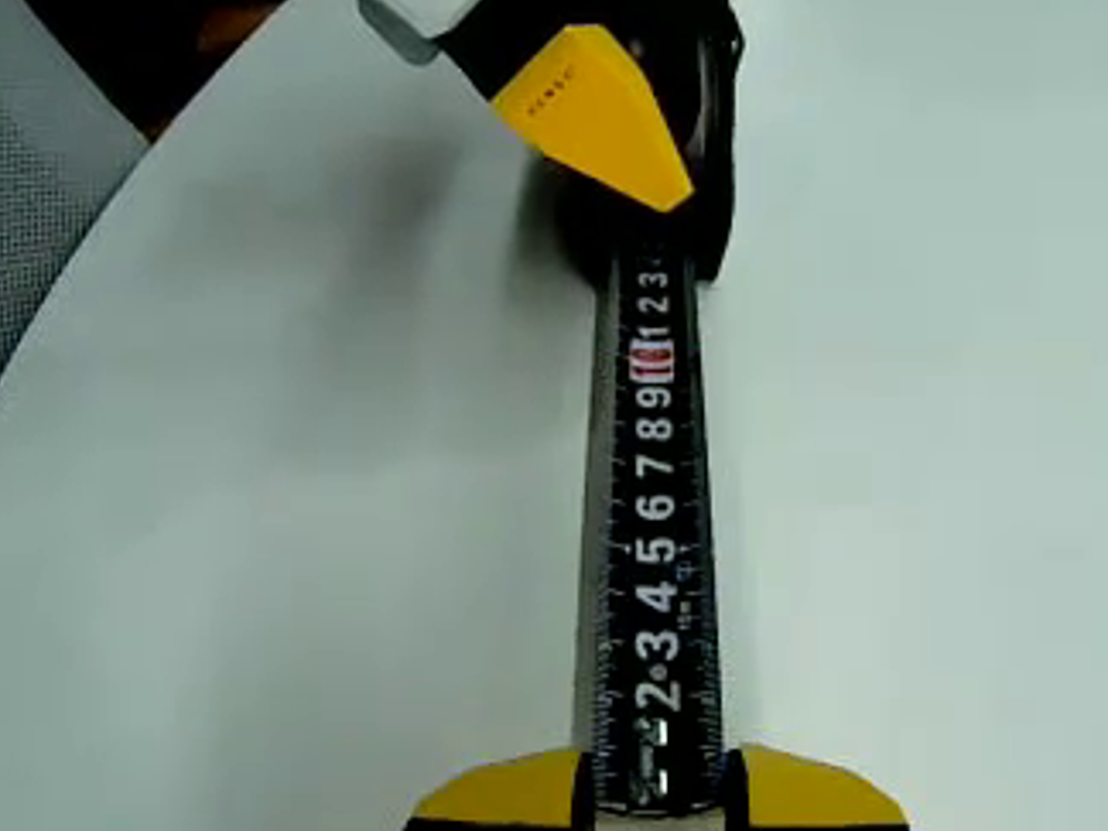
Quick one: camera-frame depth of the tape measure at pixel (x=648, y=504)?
Around 0.139 meters.

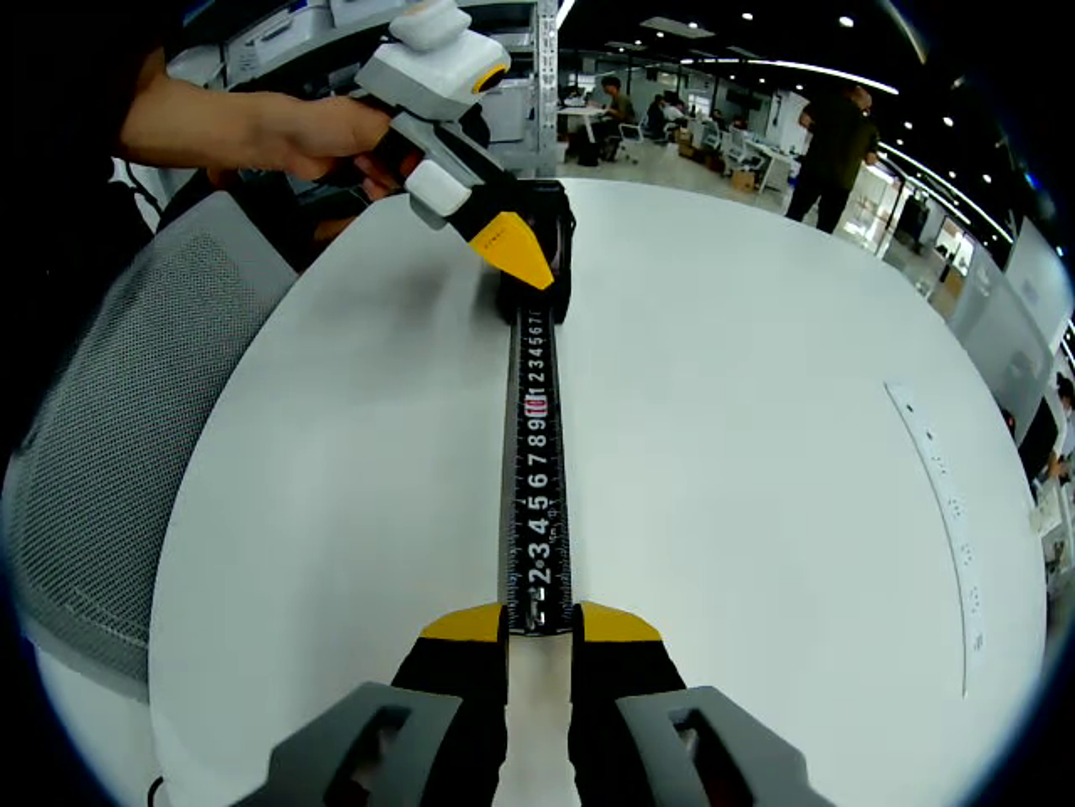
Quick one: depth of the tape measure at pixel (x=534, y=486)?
Around 0.134 meters.

